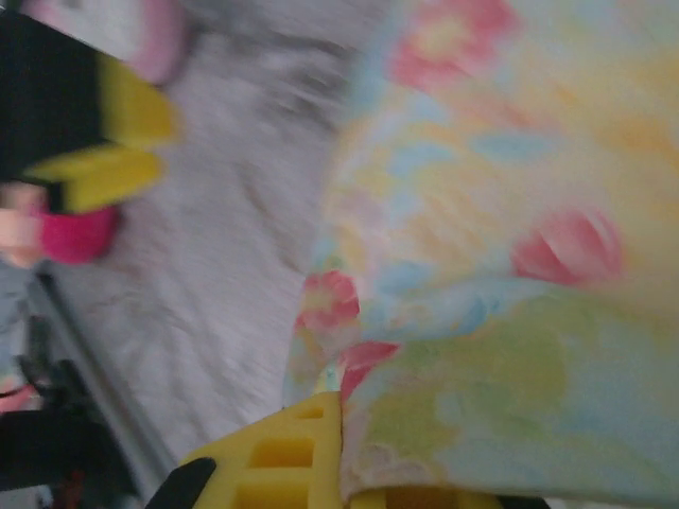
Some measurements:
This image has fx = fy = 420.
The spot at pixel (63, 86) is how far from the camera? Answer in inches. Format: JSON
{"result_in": 6.0}
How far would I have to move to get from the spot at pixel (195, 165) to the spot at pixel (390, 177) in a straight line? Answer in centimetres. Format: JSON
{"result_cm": 27.5}
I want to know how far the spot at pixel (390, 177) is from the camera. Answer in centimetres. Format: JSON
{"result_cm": 15.8}
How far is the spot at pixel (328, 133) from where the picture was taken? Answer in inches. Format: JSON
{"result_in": 11.2}
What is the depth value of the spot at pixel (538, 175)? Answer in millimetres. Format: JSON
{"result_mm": 132}
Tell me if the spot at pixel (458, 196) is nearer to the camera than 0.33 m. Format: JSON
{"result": true}
